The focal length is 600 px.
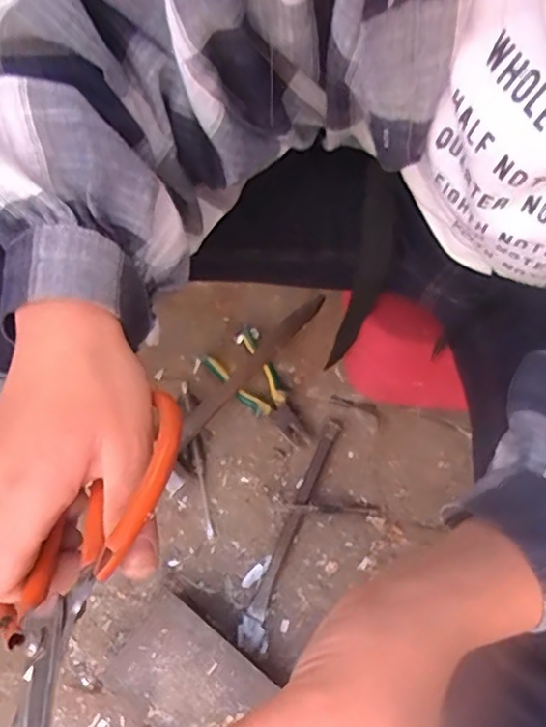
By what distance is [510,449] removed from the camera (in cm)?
32.8

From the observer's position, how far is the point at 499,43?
0.842 ft

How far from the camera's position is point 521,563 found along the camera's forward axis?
0.799 feet

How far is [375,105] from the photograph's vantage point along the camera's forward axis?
0.298 m

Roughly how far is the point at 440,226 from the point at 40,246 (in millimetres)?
328

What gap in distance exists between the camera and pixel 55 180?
29.5 cm

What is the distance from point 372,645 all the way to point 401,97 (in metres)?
0.240

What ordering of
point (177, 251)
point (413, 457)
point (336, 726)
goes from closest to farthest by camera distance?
point (336, 726) < point (177, 251) < point (413, 457)

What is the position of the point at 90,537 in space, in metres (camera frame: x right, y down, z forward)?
(-0.074, 0.070, 0.235)

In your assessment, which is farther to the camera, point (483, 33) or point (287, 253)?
point (287, 253)

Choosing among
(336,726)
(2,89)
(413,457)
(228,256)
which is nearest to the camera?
(336,726)

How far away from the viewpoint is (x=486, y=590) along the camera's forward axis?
23.3 cm

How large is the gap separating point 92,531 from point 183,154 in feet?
0.754

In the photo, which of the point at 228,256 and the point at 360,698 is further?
the point at 228,256

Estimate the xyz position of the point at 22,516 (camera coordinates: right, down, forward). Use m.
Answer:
(-0.104, 0.063, 0.242)

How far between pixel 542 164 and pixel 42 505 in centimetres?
25.5

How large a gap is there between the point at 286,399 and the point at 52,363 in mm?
568

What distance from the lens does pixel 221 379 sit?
83.3 centimetres

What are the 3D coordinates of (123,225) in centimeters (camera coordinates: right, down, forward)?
(-7.5, -6.9, 30.7)

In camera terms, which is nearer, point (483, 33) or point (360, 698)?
point (360, 698)

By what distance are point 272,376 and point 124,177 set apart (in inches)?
21.04

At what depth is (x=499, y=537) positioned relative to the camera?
0.843 ft

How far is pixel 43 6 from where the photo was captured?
11.73 inches
